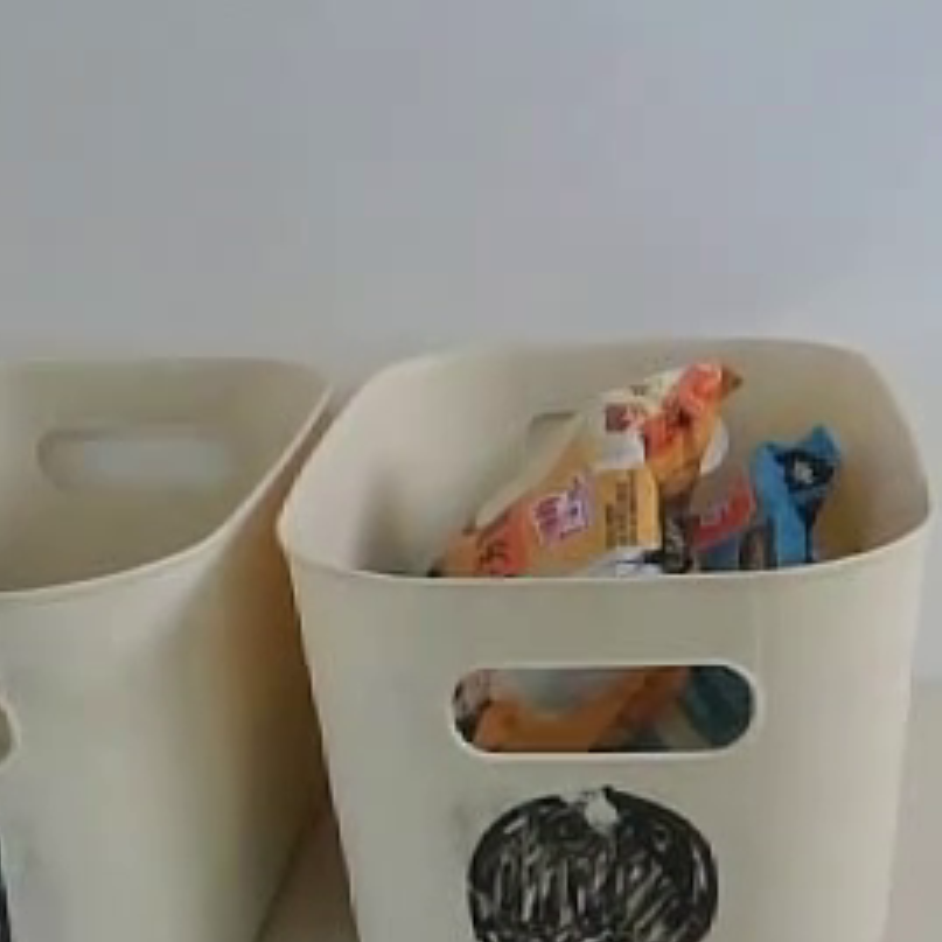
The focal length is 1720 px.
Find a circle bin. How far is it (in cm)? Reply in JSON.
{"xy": [747, 849], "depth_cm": 45.9}
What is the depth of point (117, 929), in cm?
48.0
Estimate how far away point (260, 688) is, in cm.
49.8
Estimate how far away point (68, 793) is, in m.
0.456
